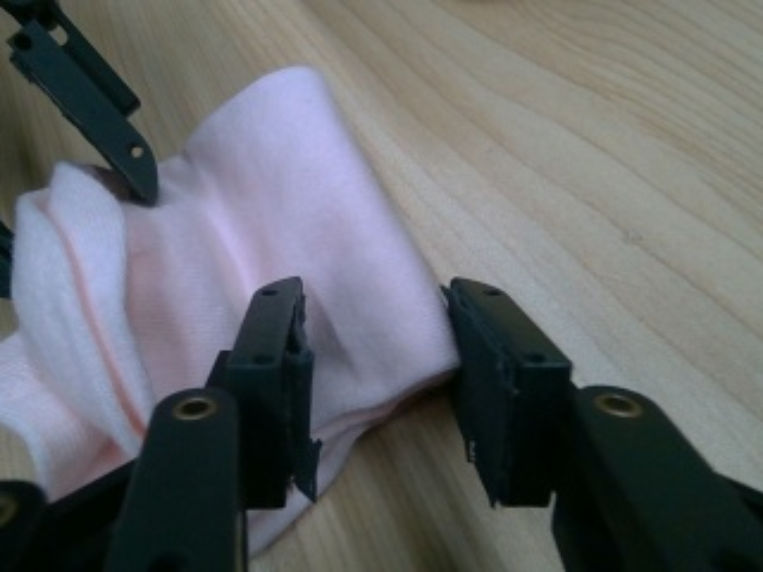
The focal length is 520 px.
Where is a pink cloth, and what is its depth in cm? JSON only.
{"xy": [134, 280], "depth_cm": 8.8}
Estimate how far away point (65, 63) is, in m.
0.103
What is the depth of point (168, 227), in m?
0.099
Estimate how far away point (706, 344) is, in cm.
10.8
